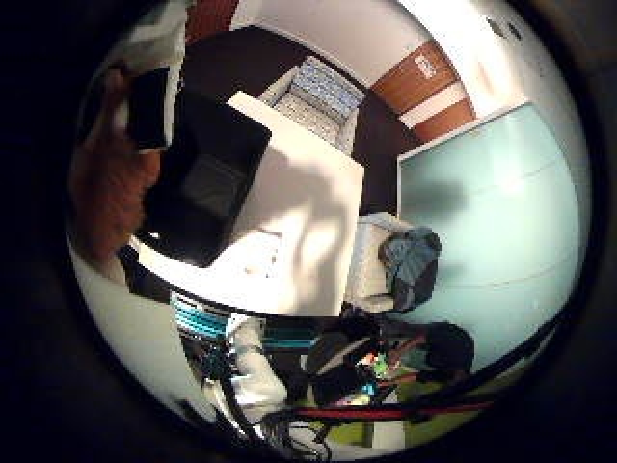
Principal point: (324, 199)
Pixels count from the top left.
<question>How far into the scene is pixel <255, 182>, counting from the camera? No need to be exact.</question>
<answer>Around 50 centimeters.</answer>
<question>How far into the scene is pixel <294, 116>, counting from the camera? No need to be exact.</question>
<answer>Around 109 centimeters.</answer>
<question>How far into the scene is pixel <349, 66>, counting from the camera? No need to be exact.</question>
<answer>Around 271 centimeters.</answer>
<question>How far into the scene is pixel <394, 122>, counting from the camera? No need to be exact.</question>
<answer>Around 346 centimeters.</answer>
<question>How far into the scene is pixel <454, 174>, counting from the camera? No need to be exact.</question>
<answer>Around 169 centimeters.</answer>
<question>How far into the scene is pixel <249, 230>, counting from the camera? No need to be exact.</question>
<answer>Around 45 centimeters.</answer>
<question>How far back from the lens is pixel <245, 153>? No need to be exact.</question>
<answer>Around 36 centimeters.</answer>
